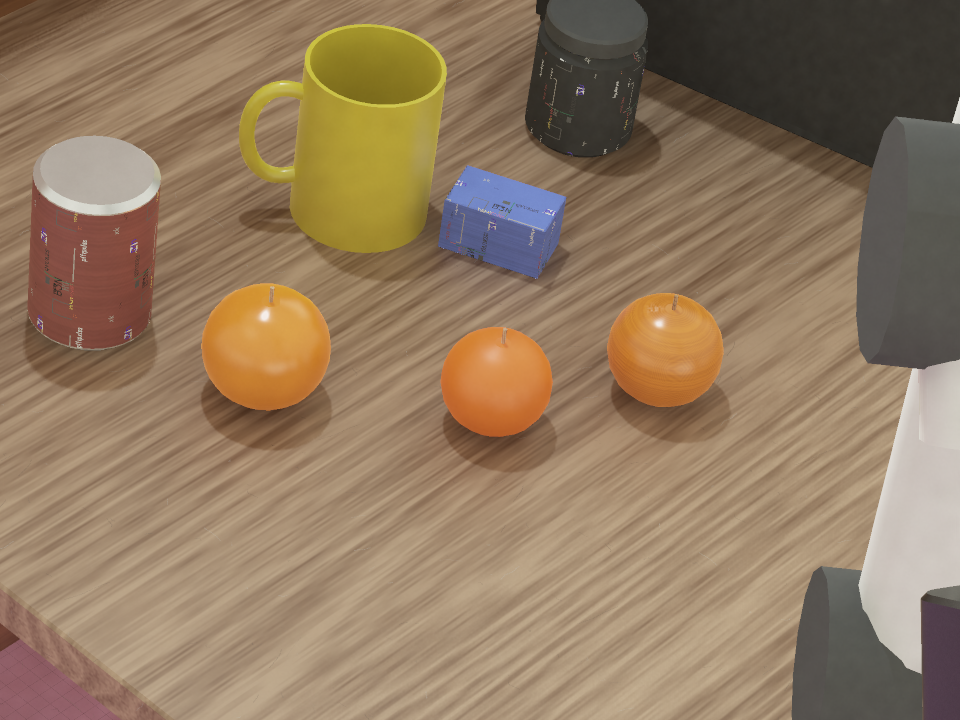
From the lens, the mug at <357, 145> is about 1.97 m away.
The 3D distance between the mug at <357, 145> and the box at <501, 221> comes to 0.11 m.
Relative to the camera, the box at <501, 221> sits at a depth of 2.01 m.
Relative to the camera, the spot at <192, 454> sits at a depth of 1.86 m.
Ranking the spot at <953, 538> and the can at <93, 242> by depth, the farther comes out as the can at <93, 242>.
Going straight from the jar at <587, 75> to the can at <93, 242> covers 0.38 m.
The picture puts the jar at <587, 75> at a depth of 2.08 m.
